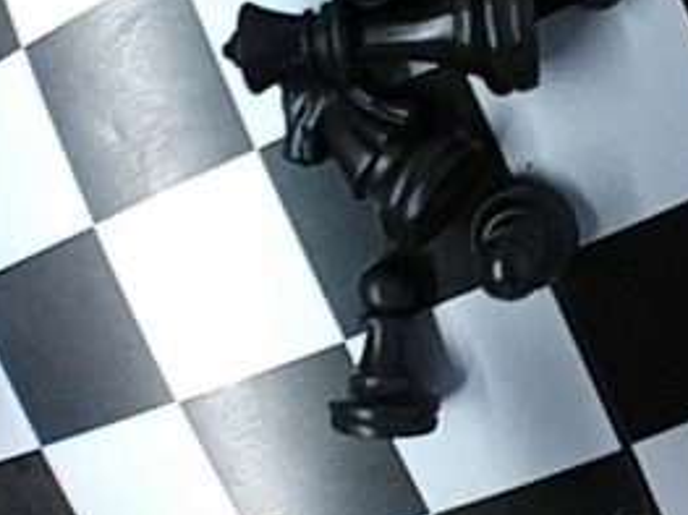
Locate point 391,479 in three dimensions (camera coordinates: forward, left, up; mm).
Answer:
(139, -7, -35)

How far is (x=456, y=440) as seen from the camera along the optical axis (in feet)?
0.44

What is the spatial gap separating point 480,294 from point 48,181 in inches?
2.84

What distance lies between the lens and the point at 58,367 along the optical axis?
0.495 ft

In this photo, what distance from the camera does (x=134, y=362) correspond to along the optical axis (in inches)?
5.76

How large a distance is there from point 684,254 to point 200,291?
2.88 inches

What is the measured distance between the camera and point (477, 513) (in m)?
0.14

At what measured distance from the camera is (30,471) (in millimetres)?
158

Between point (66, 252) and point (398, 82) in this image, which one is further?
point (66, 252)

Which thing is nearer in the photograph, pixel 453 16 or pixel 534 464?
pixel 453 16

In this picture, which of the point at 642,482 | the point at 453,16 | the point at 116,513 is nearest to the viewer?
the point at 453,16

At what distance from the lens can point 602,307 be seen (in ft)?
0.41

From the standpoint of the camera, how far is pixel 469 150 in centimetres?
11.4

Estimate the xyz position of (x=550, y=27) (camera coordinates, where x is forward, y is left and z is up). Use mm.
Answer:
(118, -28, 31)

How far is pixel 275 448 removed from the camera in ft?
0.47

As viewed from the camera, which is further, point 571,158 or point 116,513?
point 116,513

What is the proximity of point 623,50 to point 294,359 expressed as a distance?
6.7 centimetres

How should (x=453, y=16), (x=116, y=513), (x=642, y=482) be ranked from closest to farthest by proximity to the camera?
(x=453, y=16)
(x=642, y=482)
(x=116, y=513)

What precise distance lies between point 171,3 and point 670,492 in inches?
4.20

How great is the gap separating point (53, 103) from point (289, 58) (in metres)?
0.05

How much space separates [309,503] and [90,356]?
0.143ft

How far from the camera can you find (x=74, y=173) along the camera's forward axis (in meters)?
0.14

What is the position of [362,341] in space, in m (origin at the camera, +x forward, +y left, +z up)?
(0.135, -0.003, -0.013)
